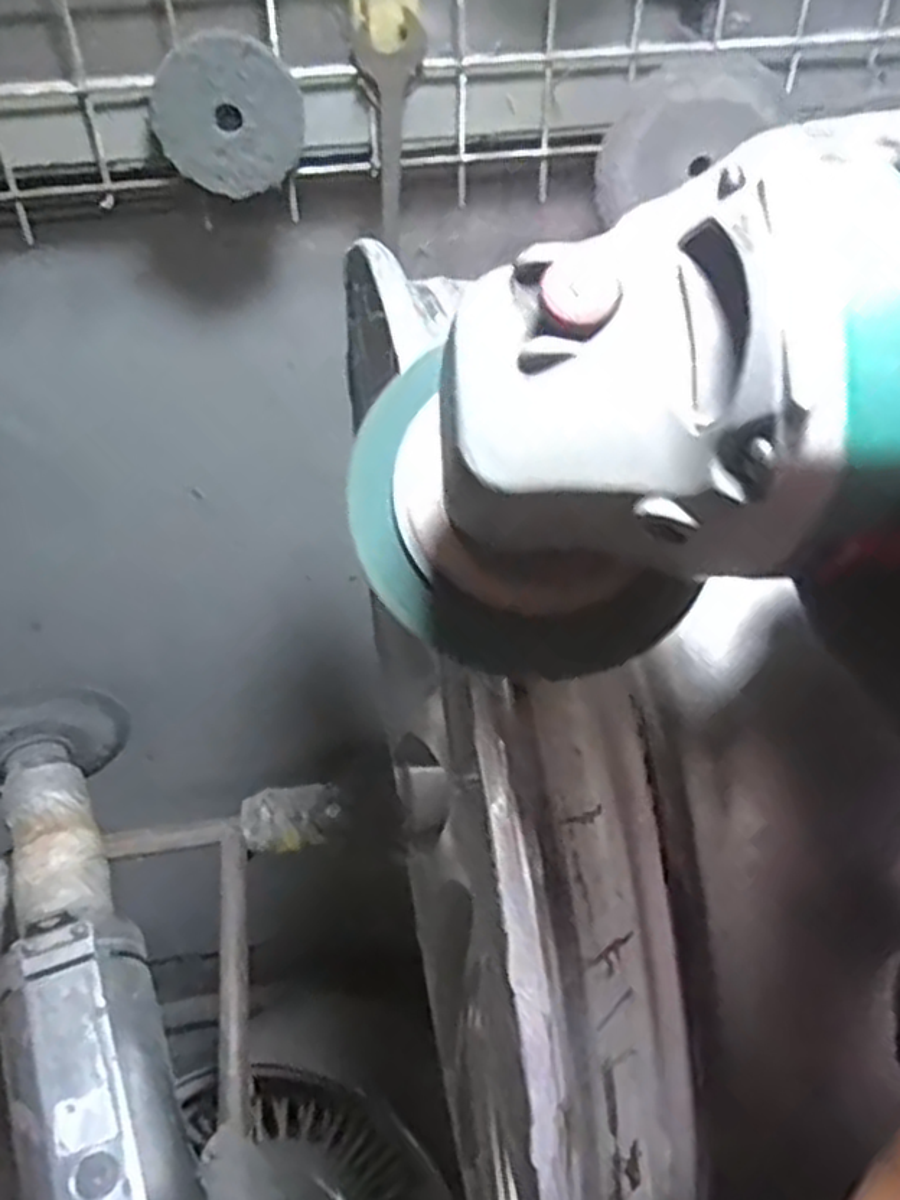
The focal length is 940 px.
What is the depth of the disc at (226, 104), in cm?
55.5
